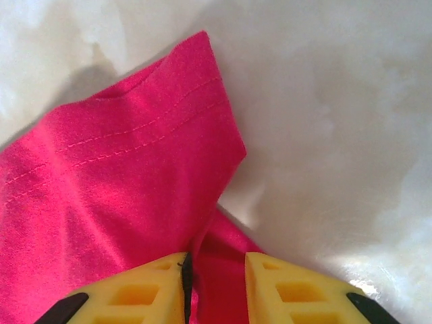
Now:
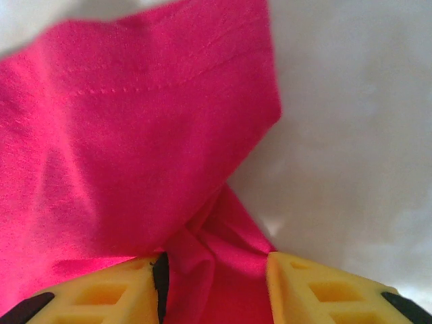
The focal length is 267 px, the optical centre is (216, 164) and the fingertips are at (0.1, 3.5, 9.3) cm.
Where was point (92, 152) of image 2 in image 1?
[102, 209]
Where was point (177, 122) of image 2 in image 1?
[163, 173]
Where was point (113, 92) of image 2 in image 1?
[107, 157]
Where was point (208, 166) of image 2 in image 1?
[195, 203]
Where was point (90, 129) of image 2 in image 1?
[95, 191]
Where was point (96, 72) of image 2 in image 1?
[90, 144]
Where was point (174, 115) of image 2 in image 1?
[160, 168]
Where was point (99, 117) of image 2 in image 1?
[100, 180]
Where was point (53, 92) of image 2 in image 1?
[60, 165]
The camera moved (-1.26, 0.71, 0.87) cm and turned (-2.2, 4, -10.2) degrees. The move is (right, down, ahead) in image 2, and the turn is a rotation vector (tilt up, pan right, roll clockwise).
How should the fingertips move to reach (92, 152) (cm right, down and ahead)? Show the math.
Same point in image 1: (102, 209)
Lens distortion: small
With the camera's turn undone = (102, 209) rotated by (2.2, -4, 10.2) degrees = (74, 177)
Shift in y = 177 - 152 = 25 px
Pixels from centre = 177 - 164 = 13 px
Depth = (focal length * move down - pixels from centre * move ahead) / shift = (267 * 0.71 - 13 * 0.87) / 25 = (189.57 - 11.31) / 25 = 178.26 / 25 = 7.1 cm
Right of the camera = (x - centre x) * depth / focal length = (92 - 216) * 7.1 / 267 = -3.3 cm
Down from the camera = (y - centre y) * depth / focal length = (152 - 164) * 7.1 / 267 = -0.3 cm
From the fingertips = (right, down, depth) - fingertips = (-3.3, -0.3, 7.1) - (0.1, 3.5, 9.3) = (-3.4, -3.8, -2.2) cm
Would the fingertips close on that exact spot? no
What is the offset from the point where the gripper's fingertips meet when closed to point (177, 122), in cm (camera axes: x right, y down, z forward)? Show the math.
Same point in image 1: (163, 173)
Lens distortion: small
With the camera's turn undone = (163, 173) rotated by (2.2, -4, 10.2) degrees = (144, 151)
Shift in x = 144 - 177 = -33 px
Pixels from centre = 144 - 216 = -72 px
Depth = (focal length * move right - pixels from centre * move ahead) / shift = (267 * (-1.26) - (-72) * 0.87) / (-33) = (-336.42 - (-62.64)) / (-33) = -273.78 / (-33) = 8.3 cm
Right of the camera = (x - centre x) * depth / focal length = (177 - 216) * 8.3 / 267 = -1.2 cm
Down from the camera = (y - centre y) * depth / focal length = (122 - 164) * 8.3 / 267 = -1.3 cm
From the fingertips = (right, down, depth) - fingertips = (-1.2, -1.3, 8.3) - (0.1, 3.5, 9.3) = (-1.3, -4.8, -1.0) cm
Would the fingertips close on that exact spot? no
